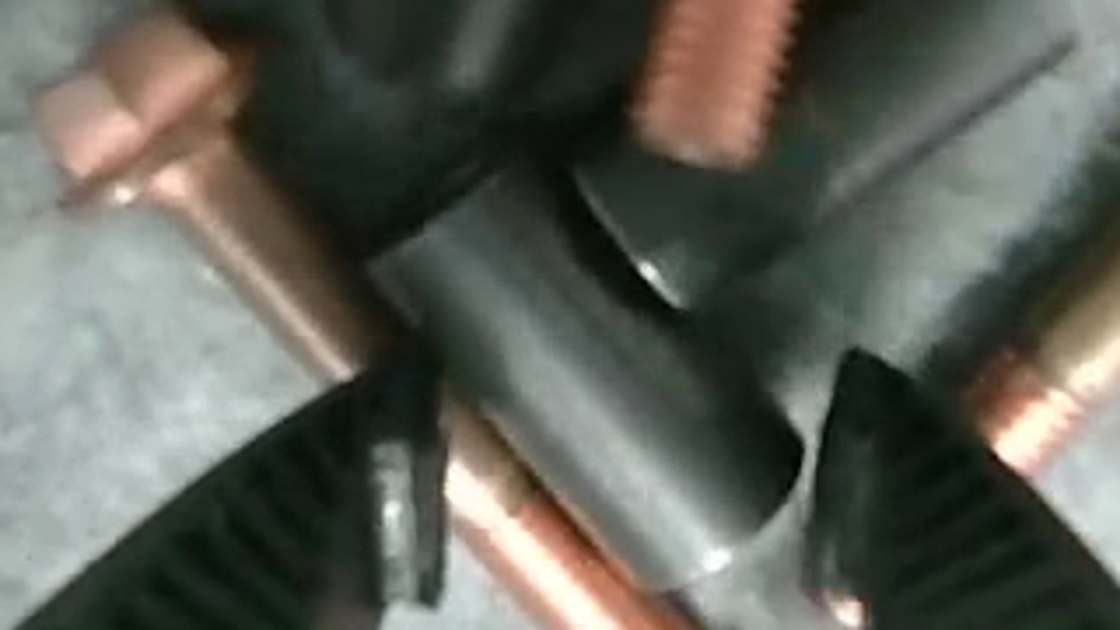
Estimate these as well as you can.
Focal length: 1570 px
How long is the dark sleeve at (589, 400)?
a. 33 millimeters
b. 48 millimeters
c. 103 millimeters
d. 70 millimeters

a.

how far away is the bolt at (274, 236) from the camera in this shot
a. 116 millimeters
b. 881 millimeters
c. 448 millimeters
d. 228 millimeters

a.

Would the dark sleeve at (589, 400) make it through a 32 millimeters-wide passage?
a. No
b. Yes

b.

